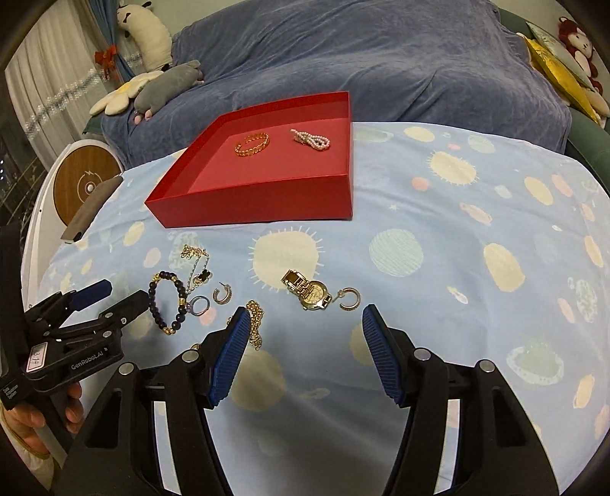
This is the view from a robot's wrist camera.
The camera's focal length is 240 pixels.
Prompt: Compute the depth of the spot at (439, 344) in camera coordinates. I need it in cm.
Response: 13.4 centimeters

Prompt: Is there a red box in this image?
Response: yes

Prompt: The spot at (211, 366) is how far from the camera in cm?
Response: 7.0 centimeters

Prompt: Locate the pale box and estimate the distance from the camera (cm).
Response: I can't see the pale box here.

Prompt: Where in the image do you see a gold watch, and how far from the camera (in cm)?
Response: (309, 292), 17.8 centimeters

